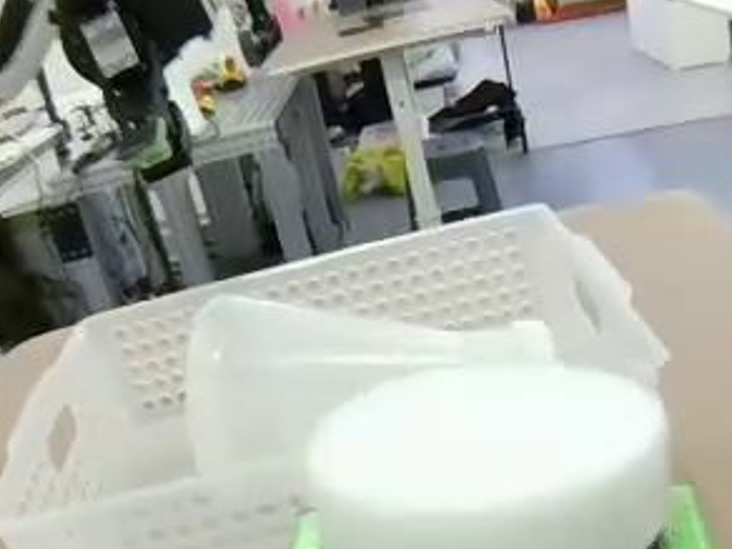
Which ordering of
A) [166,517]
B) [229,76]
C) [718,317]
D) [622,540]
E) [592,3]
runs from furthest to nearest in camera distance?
[592,3] → [229,76] → [718,317] → [166,517] → [622,540]

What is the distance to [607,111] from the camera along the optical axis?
4201 millimetres

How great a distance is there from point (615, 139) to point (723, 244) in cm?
345.9

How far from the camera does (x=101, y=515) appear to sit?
13.36 inches

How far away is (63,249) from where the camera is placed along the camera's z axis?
2266 mm

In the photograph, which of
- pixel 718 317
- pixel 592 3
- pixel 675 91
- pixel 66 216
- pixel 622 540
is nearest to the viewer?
pixel 622 540

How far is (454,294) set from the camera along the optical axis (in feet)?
1.715

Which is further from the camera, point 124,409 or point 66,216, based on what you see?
point 66,216

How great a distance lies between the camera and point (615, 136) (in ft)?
12.934

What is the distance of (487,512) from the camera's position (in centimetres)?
10.9

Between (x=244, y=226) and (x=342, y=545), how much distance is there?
2.749m

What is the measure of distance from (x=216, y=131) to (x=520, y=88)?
304.3 cm

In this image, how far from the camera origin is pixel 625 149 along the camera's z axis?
12.359 feet

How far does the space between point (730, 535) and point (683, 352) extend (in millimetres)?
158

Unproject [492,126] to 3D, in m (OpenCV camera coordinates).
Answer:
(0.570, -0.683, 4.116)

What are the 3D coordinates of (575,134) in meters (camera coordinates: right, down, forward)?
(0.935, -0.645, 4.015)

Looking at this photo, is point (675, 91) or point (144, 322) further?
point (675, 91)

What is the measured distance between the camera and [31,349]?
2.394ft

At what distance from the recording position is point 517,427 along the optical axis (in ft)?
0.413

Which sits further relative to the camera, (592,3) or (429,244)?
(592,3)

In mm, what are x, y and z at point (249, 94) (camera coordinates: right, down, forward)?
(-340, -517, 2569)

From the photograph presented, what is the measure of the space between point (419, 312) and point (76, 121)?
2.183 metres

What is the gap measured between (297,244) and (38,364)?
5.728 ft
